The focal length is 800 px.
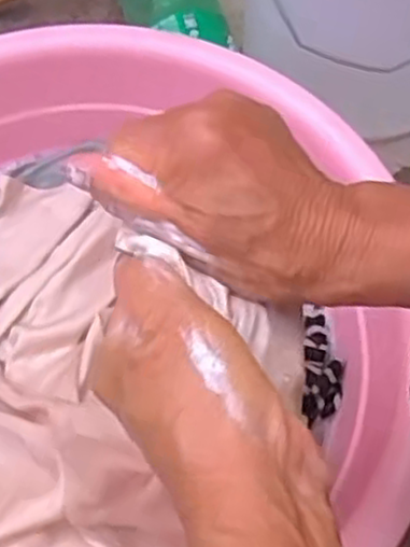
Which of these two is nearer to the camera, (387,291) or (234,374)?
(234,374)

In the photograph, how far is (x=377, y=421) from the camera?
0.581 m

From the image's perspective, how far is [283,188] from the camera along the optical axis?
0.307 m

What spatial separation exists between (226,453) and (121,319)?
6.9cm

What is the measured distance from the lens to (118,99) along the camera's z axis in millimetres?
665

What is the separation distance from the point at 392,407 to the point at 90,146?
0.338 meters

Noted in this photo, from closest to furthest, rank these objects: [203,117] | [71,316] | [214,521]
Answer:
[214,521], [203,117], [71,316]

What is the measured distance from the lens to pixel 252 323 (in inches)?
12.76

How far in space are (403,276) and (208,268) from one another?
2.93 inches

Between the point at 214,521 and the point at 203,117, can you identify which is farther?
the point at 203,117

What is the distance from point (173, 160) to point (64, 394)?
33.2 centimetres

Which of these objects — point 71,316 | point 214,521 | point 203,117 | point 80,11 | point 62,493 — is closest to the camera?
point 214,521

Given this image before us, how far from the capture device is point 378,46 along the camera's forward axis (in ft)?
2.263

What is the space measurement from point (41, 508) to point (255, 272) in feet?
0.947

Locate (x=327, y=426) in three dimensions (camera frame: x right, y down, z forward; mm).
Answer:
(92, 114, 629)

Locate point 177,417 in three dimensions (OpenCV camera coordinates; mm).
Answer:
(-10, 47, 276)

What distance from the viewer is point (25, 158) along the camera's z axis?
709 millimetres

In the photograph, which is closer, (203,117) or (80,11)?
(203,117)

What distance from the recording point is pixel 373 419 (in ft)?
1.915

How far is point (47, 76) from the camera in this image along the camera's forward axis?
63.9cm

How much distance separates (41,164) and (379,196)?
0.441 metres

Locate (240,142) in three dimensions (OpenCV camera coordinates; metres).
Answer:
(0.014, -0.051, 0.305)

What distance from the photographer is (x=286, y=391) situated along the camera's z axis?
1.075 ft
